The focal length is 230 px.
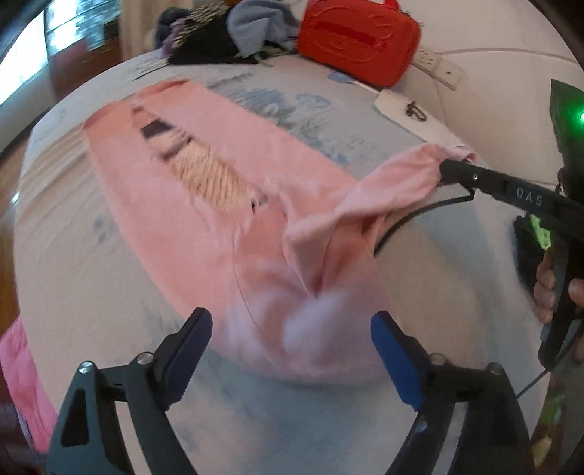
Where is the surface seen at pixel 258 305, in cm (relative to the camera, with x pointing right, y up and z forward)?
(-2.4, -4.8, 15.7)

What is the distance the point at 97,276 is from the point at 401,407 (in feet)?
0.960

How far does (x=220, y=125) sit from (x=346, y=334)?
0.276 m

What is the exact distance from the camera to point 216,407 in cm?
12.3

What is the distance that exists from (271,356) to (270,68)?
555 millimetres

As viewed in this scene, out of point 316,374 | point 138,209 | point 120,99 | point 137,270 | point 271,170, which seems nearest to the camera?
point 316,374

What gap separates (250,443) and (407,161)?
9.91 inches

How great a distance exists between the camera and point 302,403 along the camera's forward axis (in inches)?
5.31

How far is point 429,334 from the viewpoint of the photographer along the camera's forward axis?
0.584 feet

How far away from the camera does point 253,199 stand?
0.704ft

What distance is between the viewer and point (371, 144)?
1.027 ft

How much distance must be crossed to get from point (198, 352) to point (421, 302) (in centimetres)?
20.2

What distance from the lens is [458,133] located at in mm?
555

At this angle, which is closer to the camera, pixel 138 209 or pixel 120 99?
pixel 138 209

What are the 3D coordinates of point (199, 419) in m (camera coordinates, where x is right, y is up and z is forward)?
(-0.066, -0.128, 0.115)

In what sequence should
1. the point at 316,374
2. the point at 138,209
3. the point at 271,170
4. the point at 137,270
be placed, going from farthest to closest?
the point at 271,170
the point at 138,209
the point at 137,270
the point at 316,374

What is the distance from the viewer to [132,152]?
219 mm

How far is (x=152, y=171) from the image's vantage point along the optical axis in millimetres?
207

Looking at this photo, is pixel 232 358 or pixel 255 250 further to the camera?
pixel 255 250

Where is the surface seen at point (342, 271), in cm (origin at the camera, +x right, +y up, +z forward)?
(3.5, -2.3, 15.3)

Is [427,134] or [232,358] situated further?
[427,134]

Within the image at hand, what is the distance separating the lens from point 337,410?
13.5cm

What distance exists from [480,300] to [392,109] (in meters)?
0.406
